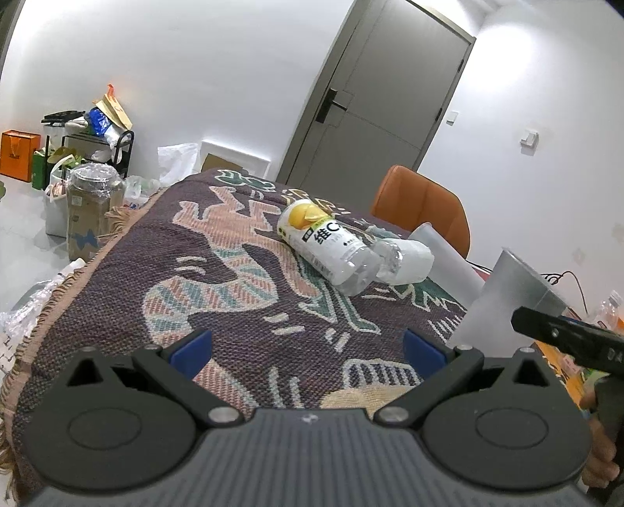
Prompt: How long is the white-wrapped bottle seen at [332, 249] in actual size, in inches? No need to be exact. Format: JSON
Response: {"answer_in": 5}

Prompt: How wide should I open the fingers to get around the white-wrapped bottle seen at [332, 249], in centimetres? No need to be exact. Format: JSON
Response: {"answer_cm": 6}

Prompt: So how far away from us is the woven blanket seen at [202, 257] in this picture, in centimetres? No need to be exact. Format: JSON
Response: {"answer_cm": 29}

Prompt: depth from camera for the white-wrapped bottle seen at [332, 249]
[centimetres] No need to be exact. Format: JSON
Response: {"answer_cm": 32}

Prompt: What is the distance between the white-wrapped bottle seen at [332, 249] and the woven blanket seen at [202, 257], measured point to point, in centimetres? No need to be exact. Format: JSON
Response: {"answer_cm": 14}

